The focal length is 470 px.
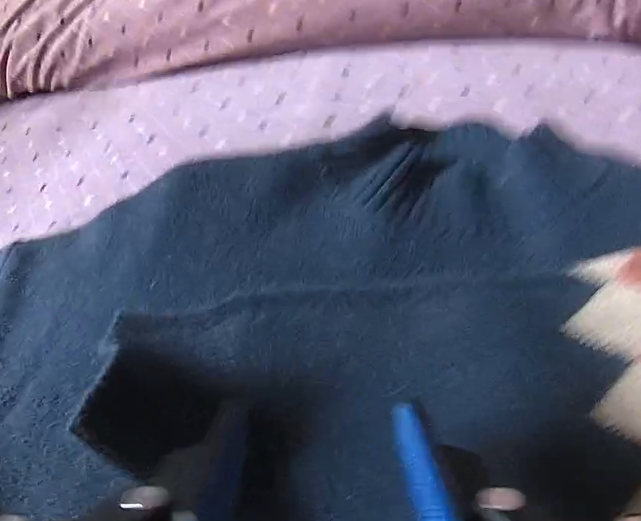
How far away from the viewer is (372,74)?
40.4 centimetres

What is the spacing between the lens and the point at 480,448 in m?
0.154

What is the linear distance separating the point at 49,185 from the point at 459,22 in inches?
16.91

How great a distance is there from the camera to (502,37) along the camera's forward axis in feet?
1.410

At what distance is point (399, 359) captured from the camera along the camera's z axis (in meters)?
0.187

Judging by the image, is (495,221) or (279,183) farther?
(279,183)

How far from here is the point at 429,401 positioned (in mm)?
172

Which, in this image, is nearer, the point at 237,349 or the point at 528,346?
the point at 528,346

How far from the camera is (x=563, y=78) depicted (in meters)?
0.358

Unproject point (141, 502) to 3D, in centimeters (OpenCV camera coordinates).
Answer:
(-3.3, 4.4, 7.3)

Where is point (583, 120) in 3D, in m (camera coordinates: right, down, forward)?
(0.199, -0.109, 0.307)

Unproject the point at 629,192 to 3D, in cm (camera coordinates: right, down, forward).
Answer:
(16.4, -3.9, 20.9)

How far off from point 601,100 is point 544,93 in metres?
0.051

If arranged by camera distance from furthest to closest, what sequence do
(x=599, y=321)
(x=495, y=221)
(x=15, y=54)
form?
(x=15, y=54) > (x=495, y=221) > (x=599, y=321)

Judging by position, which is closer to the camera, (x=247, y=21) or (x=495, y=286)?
(x=495, y=286)

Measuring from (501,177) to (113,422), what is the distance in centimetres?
22.8

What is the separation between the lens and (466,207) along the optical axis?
9.54 inches

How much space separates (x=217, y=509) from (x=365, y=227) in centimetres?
18.1

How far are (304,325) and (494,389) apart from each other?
0.086 meters

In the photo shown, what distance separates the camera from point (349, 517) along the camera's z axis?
14.7 centimetres

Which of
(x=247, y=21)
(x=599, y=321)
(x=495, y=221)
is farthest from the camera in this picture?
(x=247, y=21)

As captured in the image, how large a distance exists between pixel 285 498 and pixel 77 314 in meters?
0.157

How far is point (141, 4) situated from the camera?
0.466 m
